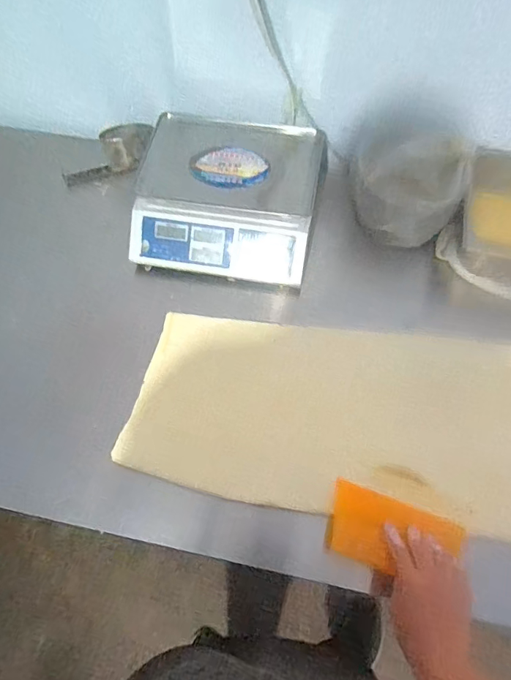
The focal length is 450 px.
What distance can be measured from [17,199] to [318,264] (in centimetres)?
68.4

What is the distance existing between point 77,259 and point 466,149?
84.4 cm

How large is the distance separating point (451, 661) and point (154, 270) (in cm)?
76.2

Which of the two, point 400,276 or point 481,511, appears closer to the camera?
point 481,511

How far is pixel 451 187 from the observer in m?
0.838

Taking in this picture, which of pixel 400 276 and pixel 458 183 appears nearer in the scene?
pixel 458 183

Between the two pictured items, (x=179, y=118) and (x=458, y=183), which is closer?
(x=458, y=183)

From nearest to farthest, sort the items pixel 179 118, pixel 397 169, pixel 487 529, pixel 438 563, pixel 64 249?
pixel 438 563
pixel 487 529
pixel 397 169
pixel 179 118
pixel 64 249

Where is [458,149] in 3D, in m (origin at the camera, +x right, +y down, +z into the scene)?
(0.377, -0.354, 0.842)

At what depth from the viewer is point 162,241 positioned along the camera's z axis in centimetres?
86.8

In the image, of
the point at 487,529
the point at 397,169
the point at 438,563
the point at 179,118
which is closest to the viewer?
the point at 438,563

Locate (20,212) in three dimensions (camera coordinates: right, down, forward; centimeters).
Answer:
(-52.1, -28.4, 100.9)

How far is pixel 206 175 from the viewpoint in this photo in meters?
0.879

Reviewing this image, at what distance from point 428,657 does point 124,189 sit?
99.7 centimetres

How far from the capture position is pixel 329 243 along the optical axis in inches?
39.46

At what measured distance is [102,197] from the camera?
1027mm

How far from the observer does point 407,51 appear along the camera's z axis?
86.9 centimetres

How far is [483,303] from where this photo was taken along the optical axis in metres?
0.956

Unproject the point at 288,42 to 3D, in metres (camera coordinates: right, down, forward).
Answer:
(0.059, -0.539, 0.821)

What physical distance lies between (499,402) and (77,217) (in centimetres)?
93.8

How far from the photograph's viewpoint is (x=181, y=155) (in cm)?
89.0

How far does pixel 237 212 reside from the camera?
33.17 inches

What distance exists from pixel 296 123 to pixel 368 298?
1.299 ft
